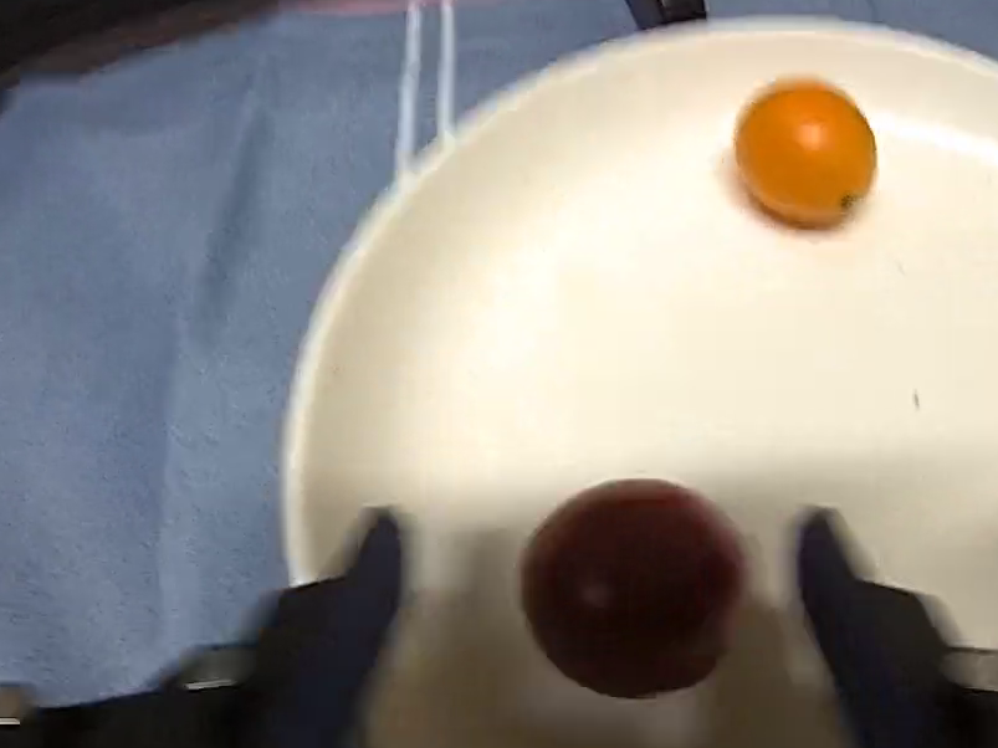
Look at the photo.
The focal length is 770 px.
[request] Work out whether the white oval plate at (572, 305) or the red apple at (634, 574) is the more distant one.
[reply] The white oval plate
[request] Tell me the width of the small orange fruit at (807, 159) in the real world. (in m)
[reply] About 0.037 meters
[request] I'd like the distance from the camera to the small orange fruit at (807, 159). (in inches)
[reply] About 7.2 inches
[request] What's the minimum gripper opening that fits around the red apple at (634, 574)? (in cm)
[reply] About 3.7 centimeters
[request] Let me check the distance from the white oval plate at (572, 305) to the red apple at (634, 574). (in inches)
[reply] About 3.3 inches
